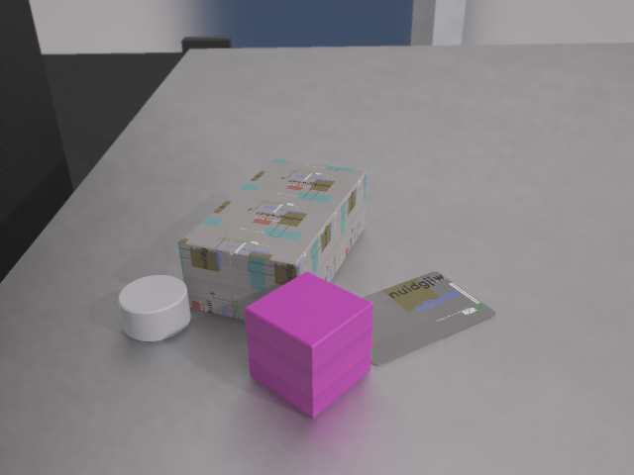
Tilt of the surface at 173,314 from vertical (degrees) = 0
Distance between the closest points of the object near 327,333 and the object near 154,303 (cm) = 5.5
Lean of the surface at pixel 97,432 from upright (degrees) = 90
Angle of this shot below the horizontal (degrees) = 29
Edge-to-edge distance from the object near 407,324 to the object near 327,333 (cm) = 0.5
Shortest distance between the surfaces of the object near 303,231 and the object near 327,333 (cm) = 0.5
